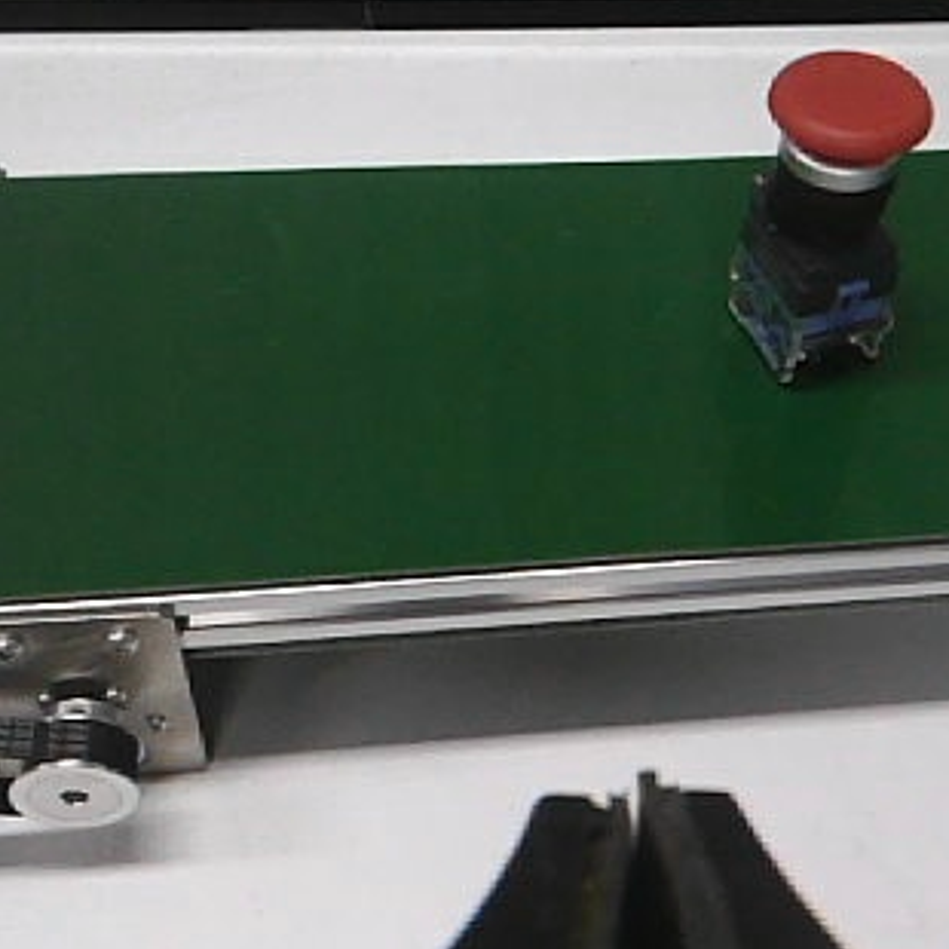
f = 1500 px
Give me the width of the red-capped button at pixel (x=852, y=108), please. Report lengths in cm. No need to be exact. Leave out the unit.
Answer:
4
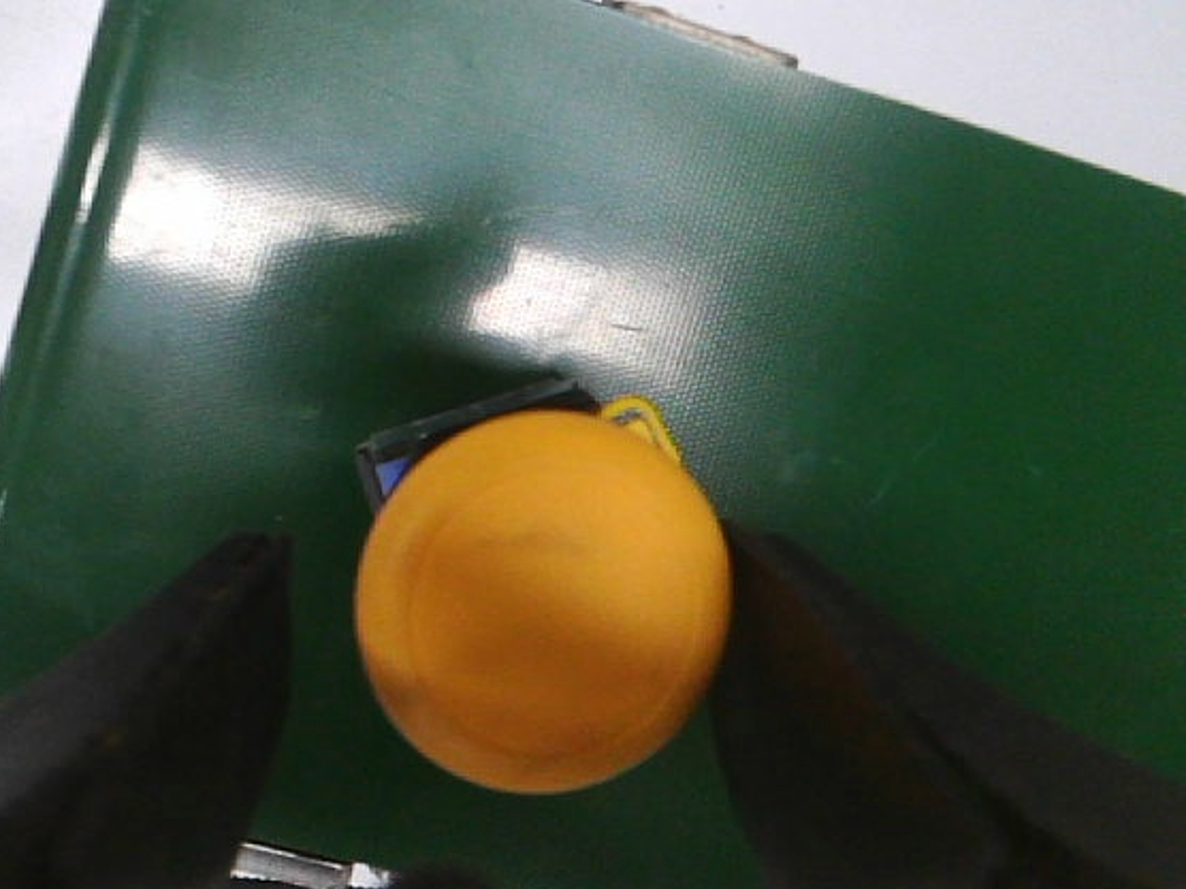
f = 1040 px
Give me the width of the yellow button at pixel (x=542, y=585), please. Report lengths in cm. No need to be exact. Leave out the unit.
Answer:
4
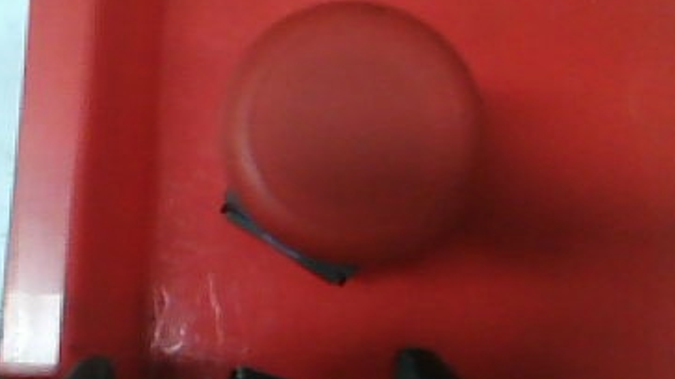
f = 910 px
Give me the width of the red button at pixel (x=354, y=104), please. Report lengths in cm. No need to be exact. Leave out the unit.
Answer:
4
